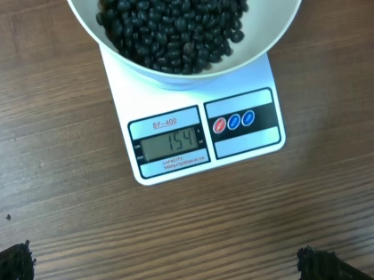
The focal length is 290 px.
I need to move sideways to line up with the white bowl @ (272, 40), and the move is 7 cm to the right.
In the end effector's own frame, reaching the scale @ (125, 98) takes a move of 4 cm to the left, 1 cm up and 19 cm forward.
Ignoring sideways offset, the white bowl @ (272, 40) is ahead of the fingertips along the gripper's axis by 14 cm.
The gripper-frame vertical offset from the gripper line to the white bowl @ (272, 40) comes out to 6 cm up.
